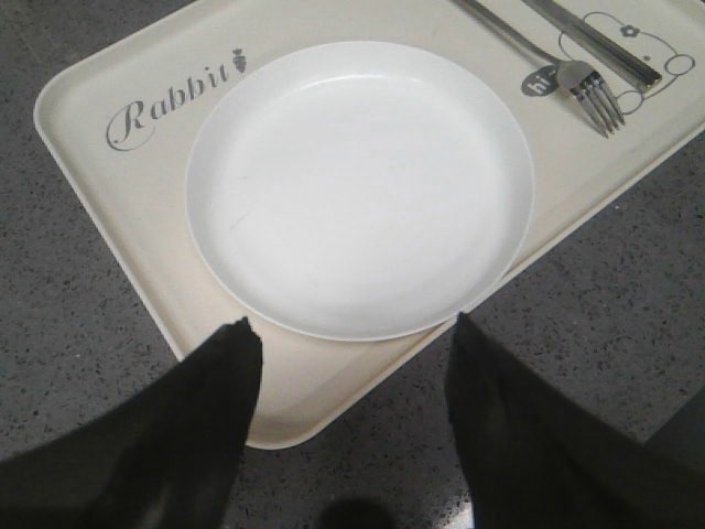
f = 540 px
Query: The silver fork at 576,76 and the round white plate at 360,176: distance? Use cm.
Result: Around 14.2 cm, point to point.
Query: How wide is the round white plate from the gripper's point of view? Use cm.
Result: roughly 18.2 cm
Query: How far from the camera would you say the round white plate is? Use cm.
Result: Its depth is about 30.6 cm.
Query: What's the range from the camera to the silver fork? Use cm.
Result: Estimated at 32.1 cm.
